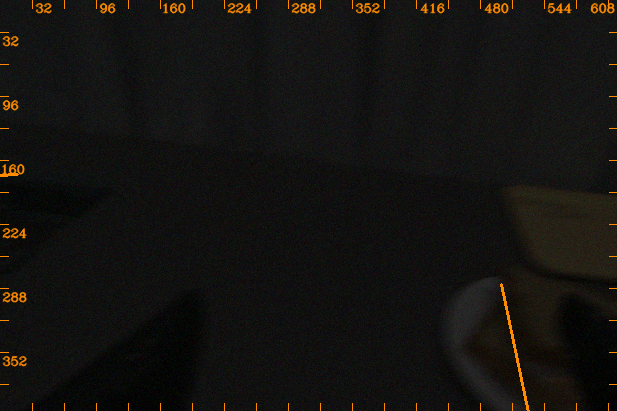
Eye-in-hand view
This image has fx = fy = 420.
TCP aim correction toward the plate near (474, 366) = 11.2 centimeters to the right, then 23.2 centimeters down
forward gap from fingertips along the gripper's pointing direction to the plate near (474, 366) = 18.7 centimeters
